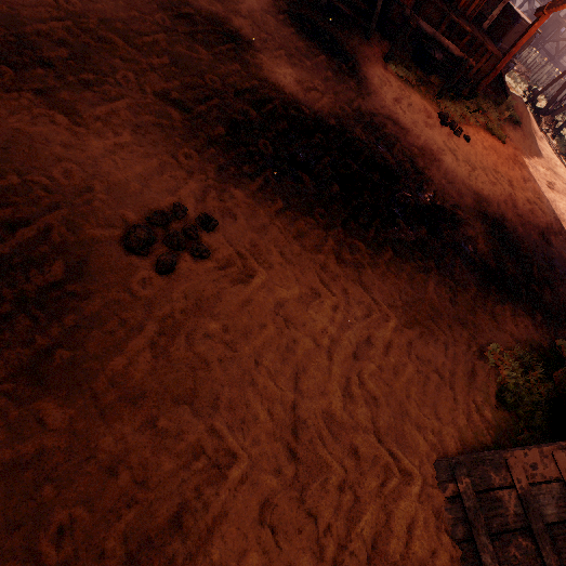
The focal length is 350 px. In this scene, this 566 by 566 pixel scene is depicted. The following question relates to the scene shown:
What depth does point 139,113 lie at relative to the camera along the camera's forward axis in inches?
127

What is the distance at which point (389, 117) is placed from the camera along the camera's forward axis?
6023 mm

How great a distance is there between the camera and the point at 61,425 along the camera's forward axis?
5.80ft

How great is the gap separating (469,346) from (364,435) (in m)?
1.94

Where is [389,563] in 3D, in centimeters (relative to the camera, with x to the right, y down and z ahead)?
(68, 181, 210)

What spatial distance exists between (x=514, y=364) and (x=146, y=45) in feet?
17.3

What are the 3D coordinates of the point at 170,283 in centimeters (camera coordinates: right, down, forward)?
(-78, 1, 248)

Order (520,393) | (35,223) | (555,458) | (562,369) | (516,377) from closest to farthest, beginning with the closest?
(35,223), (555,458), (520,393), (516,377), (562,369)

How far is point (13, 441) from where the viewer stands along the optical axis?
167 cm

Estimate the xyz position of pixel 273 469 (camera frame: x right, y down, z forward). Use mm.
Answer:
(-57, 1161, 2099)

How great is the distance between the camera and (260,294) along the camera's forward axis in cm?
275

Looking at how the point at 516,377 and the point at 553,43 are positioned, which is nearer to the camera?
the point at 516,377

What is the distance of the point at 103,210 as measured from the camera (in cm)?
254

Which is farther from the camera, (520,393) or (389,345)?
(520,393)

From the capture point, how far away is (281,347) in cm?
259

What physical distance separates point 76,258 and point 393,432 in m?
2.59

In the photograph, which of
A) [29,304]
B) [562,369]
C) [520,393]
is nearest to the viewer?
[29,304]

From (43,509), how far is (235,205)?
7.98ft

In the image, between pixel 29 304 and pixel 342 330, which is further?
pixel 342 330

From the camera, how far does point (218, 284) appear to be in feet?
8.67

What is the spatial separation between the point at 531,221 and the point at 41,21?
8077 mm

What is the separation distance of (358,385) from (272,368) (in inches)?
30.2

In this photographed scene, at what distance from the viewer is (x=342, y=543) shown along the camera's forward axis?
204cm
